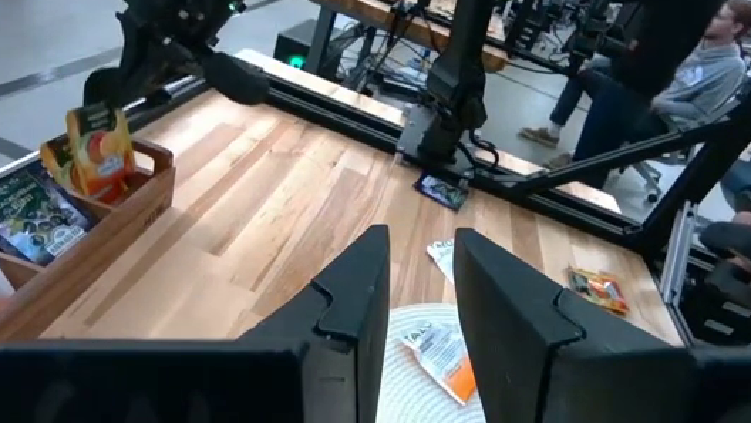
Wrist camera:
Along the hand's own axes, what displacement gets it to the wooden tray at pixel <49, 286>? Left 24.5 cm; down 12.7 cm; forward 17.1 cm
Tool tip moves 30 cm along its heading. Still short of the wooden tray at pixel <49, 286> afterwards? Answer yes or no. No
